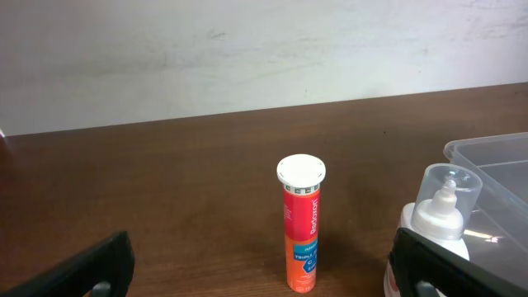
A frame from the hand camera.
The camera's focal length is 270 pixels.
Along the tool's pointing axis, how far past the tip is the white bottle?
(1) 7.6 centimeters
(2) 4.1 centimeters
1
how far is the container at (x=493, y=156) in front of gripper along the direction its pointing
(1) 30.4 centimeters
(2) 5.0 centimeters
(3) 16.6 centimeters
(4) 9.1 centimeters
3
distance left right from fingers to the white bottle?
(1) right 12.0 centimeters
(2) left 12.0 centimeters
1
Estimate the left/right move needed to align the gripper with the container at (x=493, y=156).
(1) right 23.1 centimeters
(2) left 23.1 centimeters
1
